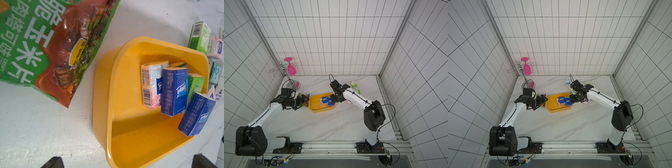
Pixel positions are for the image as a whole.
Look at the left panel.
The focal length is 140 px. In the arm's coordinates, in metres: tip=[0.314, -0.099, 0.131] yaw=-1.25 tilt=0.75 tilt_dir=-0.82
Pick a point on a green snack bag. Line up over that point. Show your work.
Green snack bag: pixel (16, 23)
Where the gripper would land: (67, 112)
Gap right in the picture ≈ -0.047 m
Gap up in the picture ≈ 0.088 m
Picture right, in the arm's axes = (cos(yaw), sin(yaw)) = (cos(-1.25), sin(-1.25)) = (0.315, -0.949)
Picture up, in the arm's axes = (-sin(yaw), cos(yaw)) = (0.949, 0.315)
Move = gap right × picture right + gap up × picture up = -0.047 × (0.315, -0.949) + 0.088 × (0.949, 0.315) = (0.069, 0.072) m
New position = tip + move = (0.314, -0.099) + (0.069, 0.072) = (0.383, -0.027) m
Length of the move = √(0.069² + 0.072²) = 0.100 m
Lined up already (within 0.02 m)? 0.100 ≥ 0.02, so no
